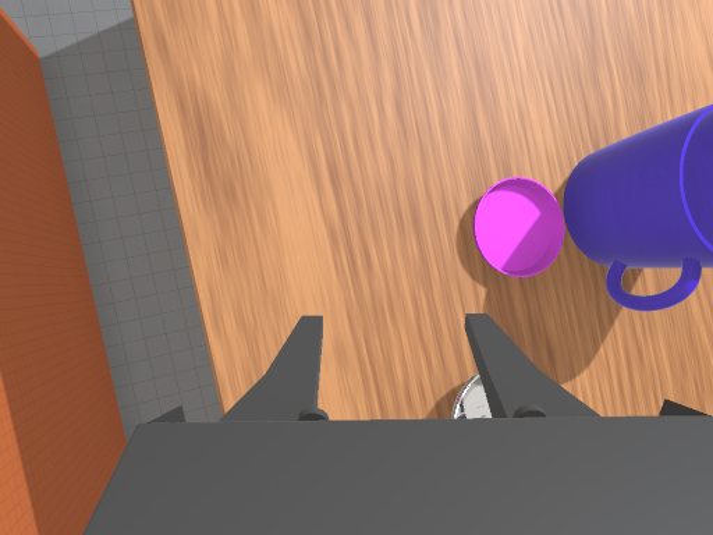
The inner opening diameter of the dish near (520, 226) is 6.8 centimeters.
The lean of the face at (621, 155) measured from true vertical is 2 deg.
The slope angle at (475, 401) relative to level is 1 deg.
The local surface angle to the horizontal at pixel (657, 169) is 90 deg.
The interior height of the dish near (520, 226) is 1.0 centimeters.
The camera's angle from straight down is 14 deg.
